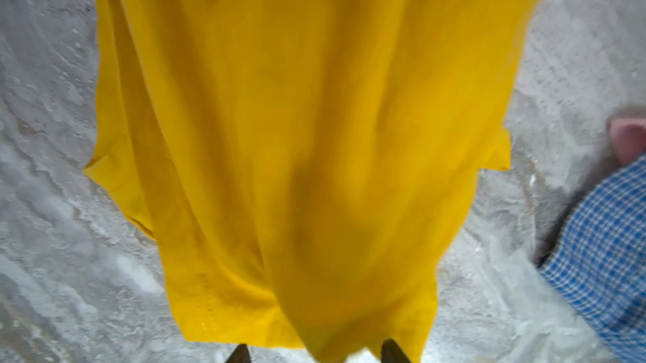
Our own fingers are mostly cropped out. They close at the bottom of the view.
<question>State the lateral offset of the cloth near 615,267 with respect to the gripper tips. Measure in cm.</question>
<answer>18.9 centimeters to the right.</answer>
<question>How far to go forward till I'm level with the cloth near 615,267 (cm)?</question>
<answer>6.4 centimeters.</answer>
